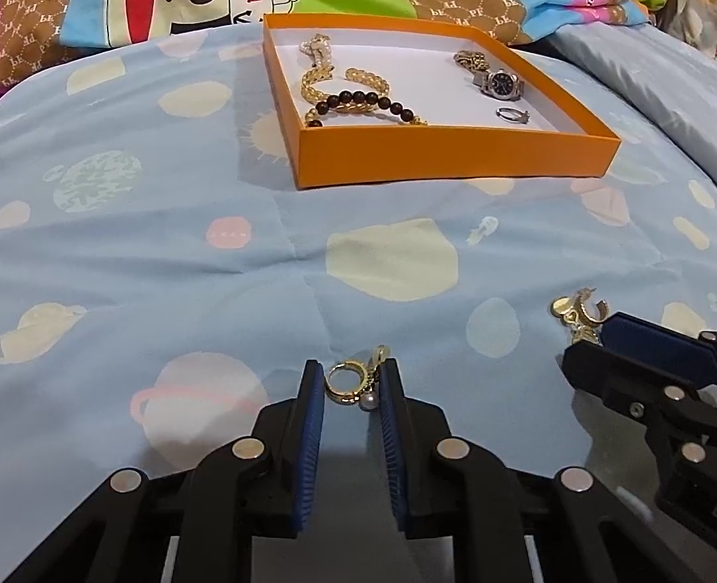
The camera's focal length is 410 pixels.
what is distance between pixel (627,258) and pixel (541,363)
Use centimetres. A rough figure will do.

10 cm.

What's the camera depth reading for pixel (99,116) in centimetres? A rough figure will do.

21 cm.

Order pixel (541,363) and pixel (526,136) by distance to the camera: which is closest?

Pixel (541,363).

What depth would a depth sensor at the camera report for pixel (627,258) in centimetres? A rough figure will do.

19 cm.

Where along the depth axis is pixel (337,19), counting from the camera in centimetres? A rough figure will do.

29 cm.

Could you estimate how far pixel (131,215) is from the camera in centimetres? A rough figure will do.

16 cm.

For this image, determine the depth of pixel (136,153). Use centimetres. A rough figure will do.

19 cm.

